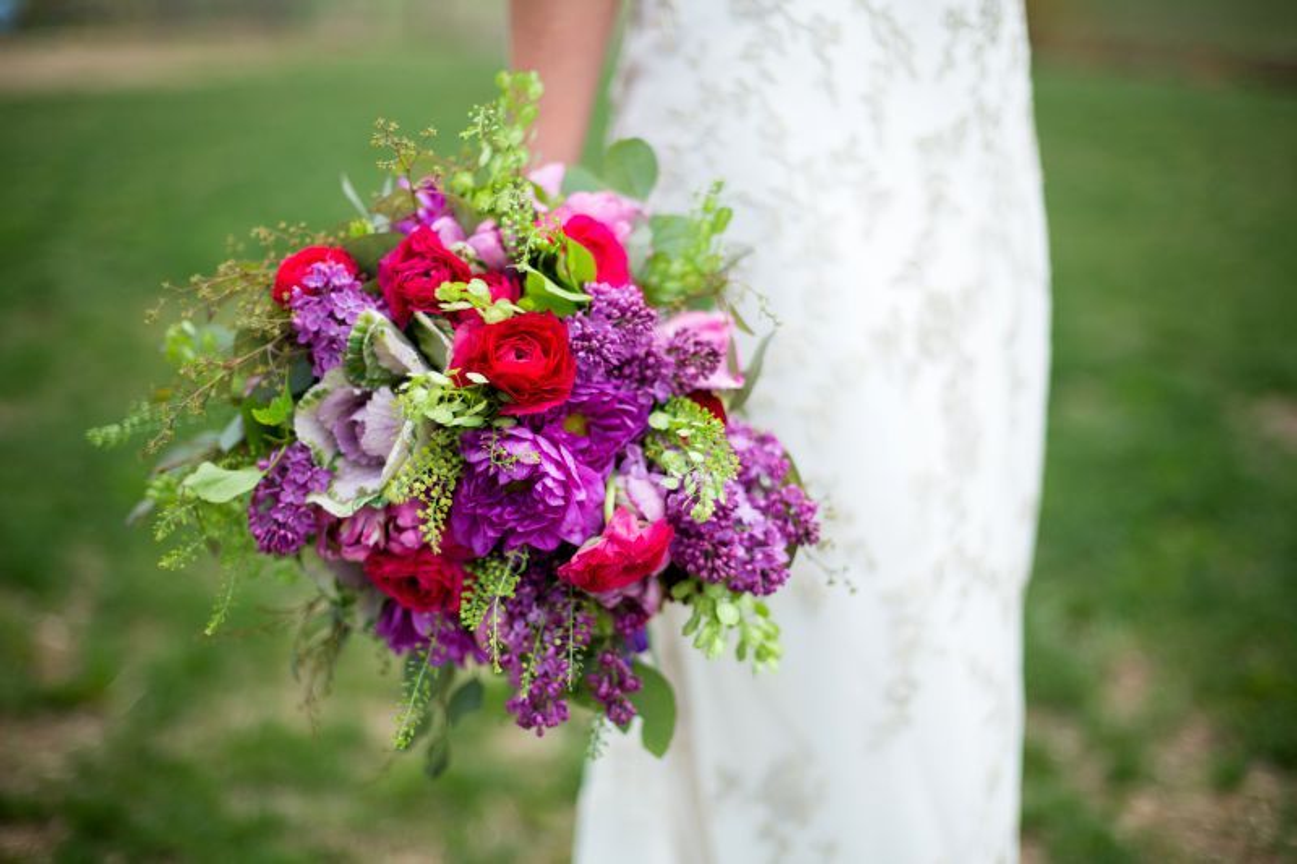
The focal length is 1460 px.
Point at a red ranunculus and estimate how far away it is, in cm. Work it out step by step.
Pixel: (519, 359)
Endpoints: (456, 336), (574, 380)
Span in pixels = sqrt((574 - 456)**2 + (380 - 336)**2) = 126 px
Physical span ~ 6.0 cm
Depth = focal length * physical span / span in pixels = 1460 * 6.0 / 126 = 69.5 cm
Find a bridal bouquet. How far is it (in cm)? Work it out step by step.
Pixel: (485, 433)
Endpoints: (179, 321), (796, 550)
Span in pixels = sqrt((796 - 179)**2 + (550 - 321)**2) = 658 px
Physical span ~ 33.2 cm
Depth = focal length * physical span / span in pixels = 1460 * 33.2 / 658 = 73.7 cm
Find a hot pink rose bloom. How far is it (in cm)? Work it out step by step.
Pixel: (620, 555)
Endpoints: (565, 581), (673, 529)
Span in pixels = sqrt((673 - 565)**2 + (581 - 529)**2) = 120 px
Physical span ~ 5.8 cm
Depth = focal length * physical span / span in pixels = 1460 * 5.8 / 120 = 70.6 cm
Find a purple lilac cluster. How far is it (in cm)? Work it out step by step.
Pixel: (746, 521)
Endpoints: (719, 581), (782, 448)
Span in pixels = sqrt((782 - 719)**2 + (581 - 448)**2) = 147 px
Physical span ~ 7.4 cm
Depth = focal length * physical span / span in pixels = 1460 * 7.4 / 147 = 73.5 cm
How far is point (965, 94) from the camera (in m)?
0.881
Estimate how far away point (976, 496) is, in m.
0.898
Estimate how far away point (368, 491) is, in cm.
70.4
